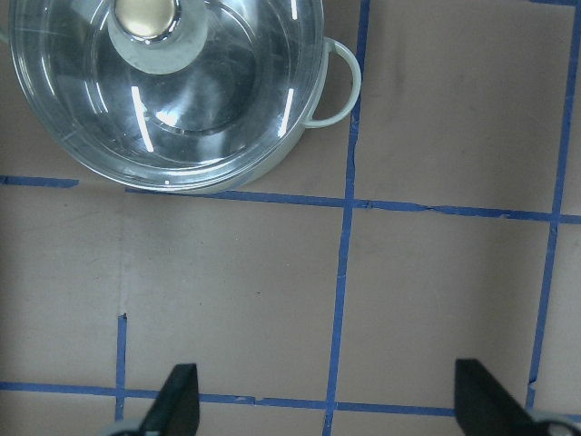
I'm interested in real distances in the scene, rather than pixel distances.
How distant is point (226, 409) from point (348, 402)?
0.474ft

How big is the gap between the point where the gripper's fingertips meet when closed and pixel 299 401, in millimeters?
374

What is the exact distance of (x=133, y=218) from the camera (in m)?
0.476

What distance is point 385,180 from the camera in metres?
0.475

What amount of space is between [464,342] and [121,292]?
0.405 m

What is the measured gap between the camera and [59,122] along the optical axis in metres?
0.336

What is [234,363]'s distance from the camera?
49.2 centimetres

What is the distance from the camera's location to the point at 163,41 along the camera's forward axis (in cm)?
27.4

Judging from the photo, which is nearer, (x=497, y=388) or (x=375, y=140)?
(x=497, y=388)

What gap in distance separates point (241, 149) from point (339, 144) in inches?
6.12

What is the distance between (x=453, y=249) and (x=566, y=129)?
185 mm

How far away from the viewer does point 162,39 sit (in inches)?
10.72

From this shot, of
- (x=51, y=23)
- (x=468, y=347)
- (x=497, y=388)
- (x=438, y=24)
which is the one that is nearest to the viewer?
(x=497, y=388)

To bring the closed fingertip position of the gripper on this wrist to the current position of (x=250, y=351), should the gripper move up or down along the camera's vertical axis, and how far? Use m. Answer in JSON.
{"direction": "down", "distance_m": 0.099}

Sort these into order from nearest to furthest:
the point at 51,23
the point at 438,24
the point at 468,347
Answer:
the point at 51,23
the point at 438,24
the point at 468,347

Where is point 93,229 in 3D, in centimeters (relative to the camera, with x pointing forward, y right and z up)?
(47.6, -23.0, -1.6)

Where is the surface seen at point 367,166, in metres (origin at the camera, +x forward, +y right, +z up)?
(0.473, 0.080, 0.055)

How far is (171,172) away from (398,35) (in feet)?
0.963

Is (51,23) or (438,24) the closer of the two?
(51,23)

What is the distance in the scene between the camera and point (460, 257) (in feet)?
1.590

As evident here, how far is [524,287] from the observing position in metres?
0.489

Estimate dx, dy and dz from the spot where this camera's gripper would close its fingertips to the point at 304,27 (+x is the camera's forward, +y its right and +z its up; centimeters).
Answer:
(17.8, -0.4, 21.1)

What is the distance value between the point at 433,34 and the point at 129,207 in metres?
0.389

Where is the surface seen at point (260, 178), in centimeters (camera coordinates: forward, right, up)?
(47.2, -3.9, 4.1)

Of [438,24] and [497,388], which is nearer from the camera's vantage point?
[497,388]

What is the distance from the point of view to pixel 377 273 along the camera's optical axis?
0.485 meters

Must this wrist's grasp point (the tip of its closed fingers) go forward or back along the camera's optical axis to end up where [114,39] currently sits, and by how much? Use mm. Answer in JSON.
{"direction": "forward", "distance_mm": 128}
